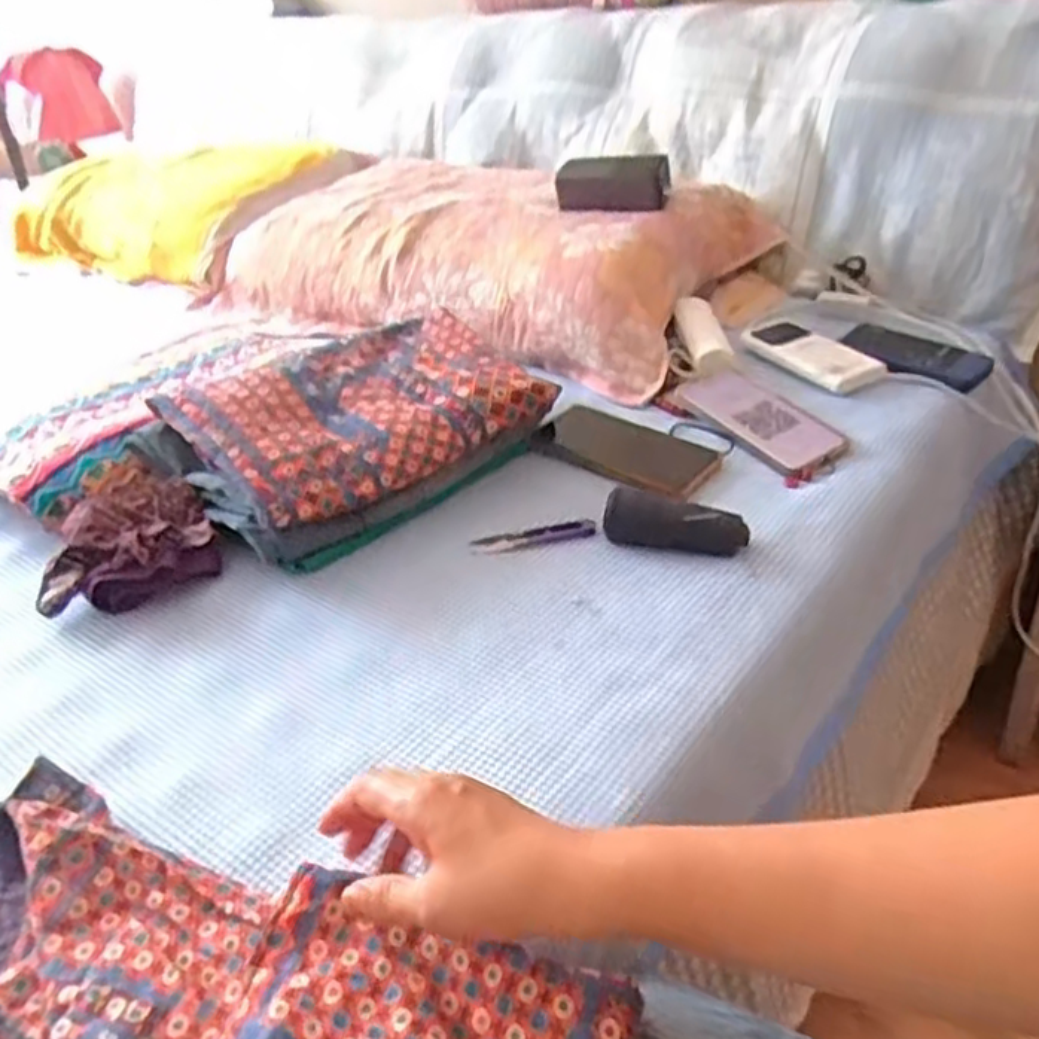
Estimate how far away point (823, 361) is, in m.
0.948
